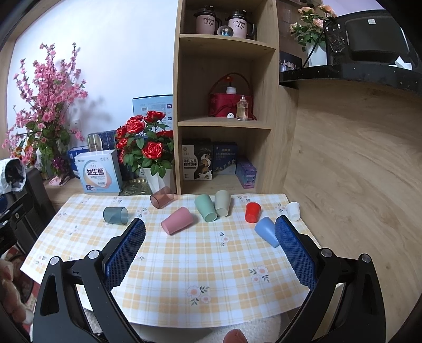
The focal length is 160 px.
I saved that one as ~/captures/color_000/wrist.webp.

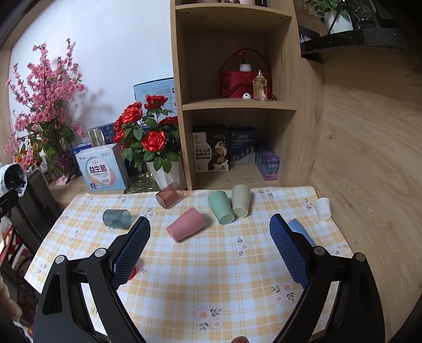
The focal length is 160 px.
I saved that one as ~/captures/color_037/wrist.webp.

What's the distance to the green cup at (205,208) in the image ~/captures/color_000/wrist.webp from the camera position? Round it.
About 63 centimeters
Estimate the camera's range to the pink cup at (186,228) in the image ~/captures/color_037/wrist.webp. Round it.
About 46 centimeters
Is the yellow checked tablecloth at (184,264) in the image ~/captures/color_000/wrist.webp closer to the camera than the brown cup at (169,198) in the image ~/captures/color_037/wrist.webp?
Yes
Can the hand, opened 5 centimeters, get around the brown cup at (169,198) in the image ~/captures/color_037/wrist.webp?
No
